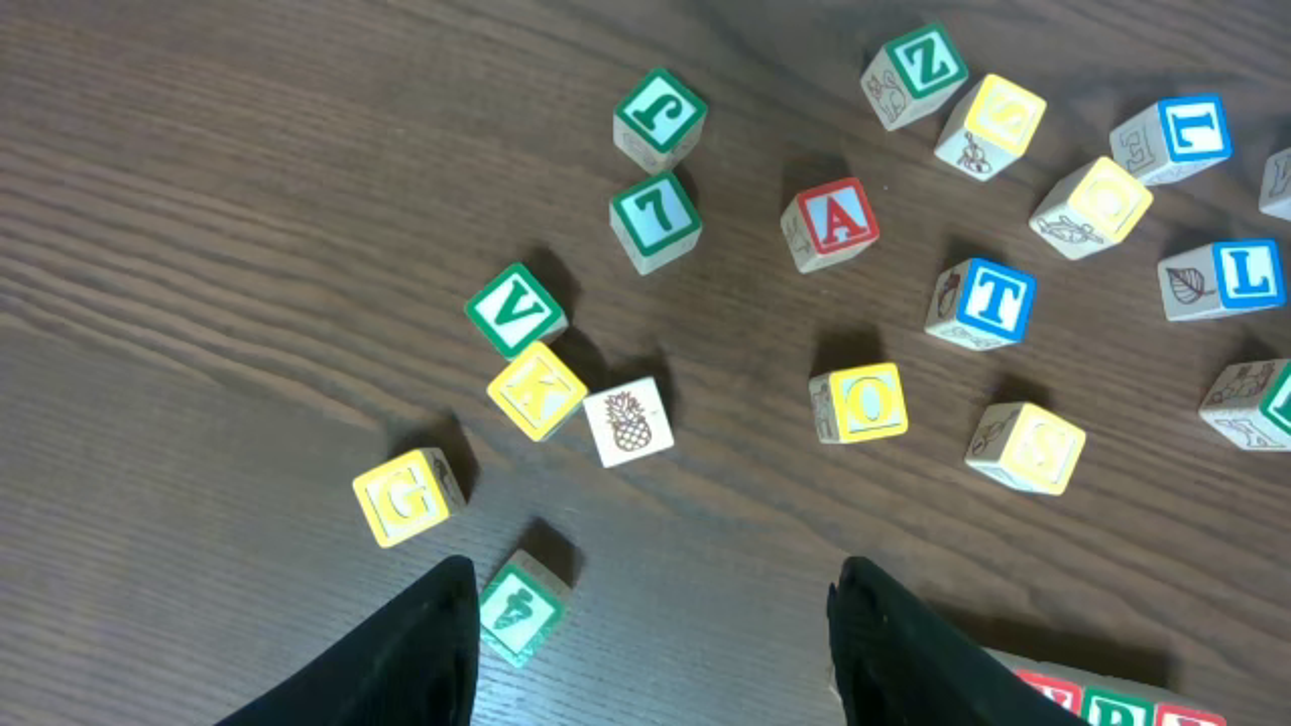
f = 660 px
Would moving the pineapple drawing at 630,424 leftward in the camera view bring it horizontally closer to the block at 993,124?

no

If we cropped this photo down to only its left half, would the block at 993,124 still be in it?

no

